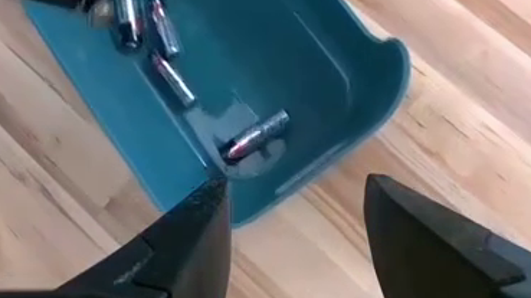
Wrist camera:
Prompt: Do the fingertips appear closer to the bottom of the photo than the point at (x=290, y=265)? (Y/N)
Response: N.

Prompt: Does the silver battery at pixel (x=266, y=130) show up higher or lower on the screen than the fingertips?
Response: Higher.

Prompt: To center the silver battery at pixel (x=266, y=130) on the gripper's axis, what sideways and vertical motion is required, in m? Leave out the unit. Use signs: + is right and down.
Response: [-0.008, 0.061]

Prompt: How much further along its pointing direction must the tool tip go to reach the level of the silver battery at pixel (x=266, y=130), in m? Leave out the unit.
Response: 0.188

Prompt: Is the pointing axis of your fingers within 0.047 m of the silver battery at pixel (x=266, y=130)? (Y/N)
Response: N.

